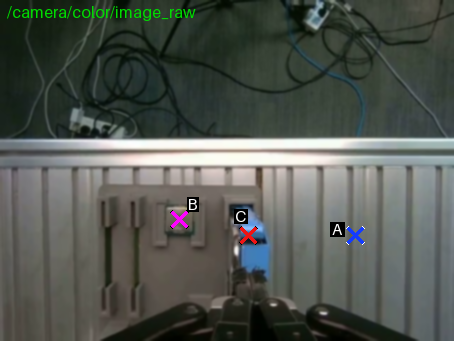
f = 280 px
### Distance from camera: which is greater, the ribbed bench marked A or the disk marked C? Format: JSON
{"answer": "ribbed bench"}

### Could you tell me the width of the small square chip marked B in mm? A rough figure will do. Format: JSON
{"answer_mm": 34}

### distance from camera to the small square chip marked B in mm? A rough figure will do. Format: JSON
{"answer_mm": 344}

